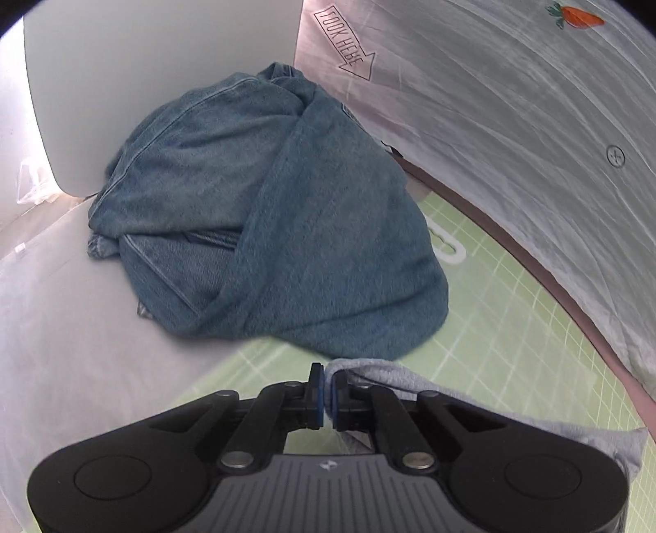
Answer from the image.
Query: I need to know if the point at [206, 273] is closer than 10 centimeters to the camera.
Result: No
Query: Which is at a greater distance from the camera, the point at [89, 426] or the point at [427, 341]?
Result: The point at [427, 341]
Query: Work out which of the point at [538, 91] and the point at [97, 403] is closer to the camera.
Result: The point at [97, 403]
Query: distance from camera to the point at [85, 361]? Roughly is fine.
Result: 20 centimeters
